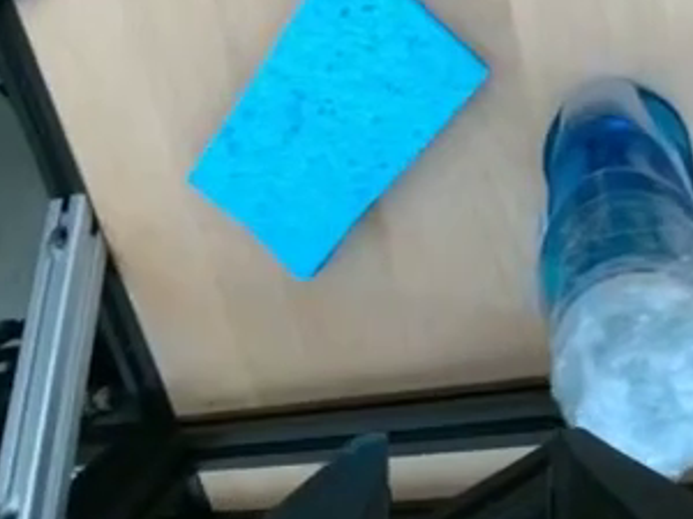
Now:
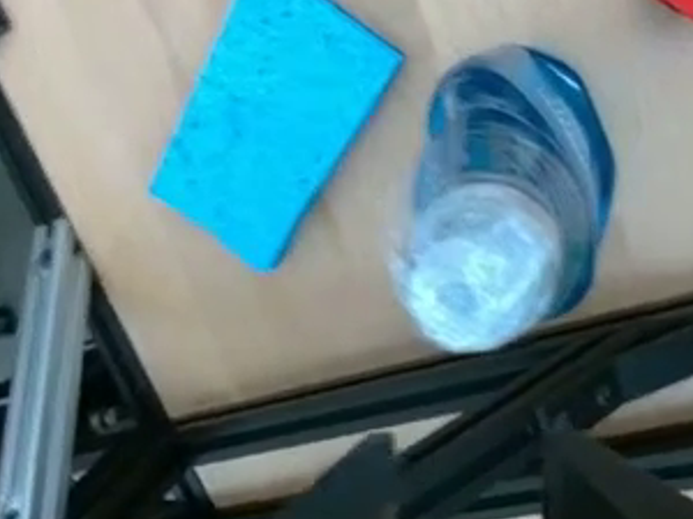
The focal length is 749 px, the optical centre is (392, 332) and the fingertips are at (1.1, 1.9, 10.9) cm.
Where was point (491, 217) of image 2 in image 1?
[689, 330]
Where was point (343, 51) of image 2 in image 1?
[425, 57]
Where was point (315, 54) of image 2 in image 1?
[393, 56]
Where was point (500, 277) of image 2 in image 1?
out of view
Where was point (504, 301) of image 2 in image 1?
out of view
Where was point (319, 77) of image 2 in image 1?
[395, 81]
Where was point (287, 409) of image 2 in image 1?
[307, 424]
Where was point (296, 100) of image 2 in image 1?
[365, 103]
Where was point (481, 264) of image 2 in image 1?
[684, 388]
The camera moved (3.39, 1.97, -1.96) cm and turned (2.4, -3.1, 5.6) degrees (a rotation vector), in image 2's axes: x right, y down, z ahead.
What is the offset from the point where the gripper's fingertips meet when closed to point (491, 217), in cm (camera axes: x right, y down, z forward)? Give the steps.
Same point in image 1: (689, 330)
Lens distortion: small
With the camera's turn undone = (689, 330) rotated by (-2.4, 3.1, -5.6) degrees = (737, 330)
Disparity in x = 737 - 491 = 246 px
Pixels from centre = 737 - 392 = 345 px
Depth = (focal length * move right - pixels from centre * move ahead) / disparity = (749 * 3.39 - 345 * (-1.96)) / 246 = (2539.11 - (-676.2)) / 246 = 3215.31 / 246 = 13.1 cm
Right of the camera = (x - centre x) * depth / focal length = (491 - 392) * 13.1 / 749 = 1.7 cm
Down from the camera = (y - centre y) * depth / focal length = (217 - 332) * 13.1 / 749 = -2.0 cm
Offset = (right, down, depth) - fingertips = (1.7, -2.0, 13.1) - (1.1, 1.9, 10.9) = (0.6, -3.9, 2.2) cm
Between the fingers? no
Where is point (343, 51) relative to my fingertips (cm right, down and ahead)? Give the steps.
Same point in image 1: (425, 57)
Lens distortion: small
With the camera's turn undone = (425, 57) rotated by (-2.4, 3.1, -5.6) degrees = (440, 87)
Disparity in x = 440 - 343 = 97 px
Pixels from centre = 440 - 392 = 48 px
Depth = (focal length * move right - pixels from centre * move ahead) / disparity = (749 * 3.39 - 48 * (-1.96)) / 97 = (2539.11 - (-94.08)) / 97 = 2633.19 / 97 = 27.1 cm
Right of the camera = (x - centre x) * depth / focal length = (343 - 392) * 27.1 / 749 = -1.8 cm
Down from the camera = (y - centre y) * depth / focal length = (51 - 332) * 27.1 / 749 = -10.2 cm
Offset = (right, down, depth) - fingertips = (-1.8, -10.2, 27.1) - (1.1, 1.9, 10.9) = (-2.9, -12.1, 16.2) cm
Between the fingers? no
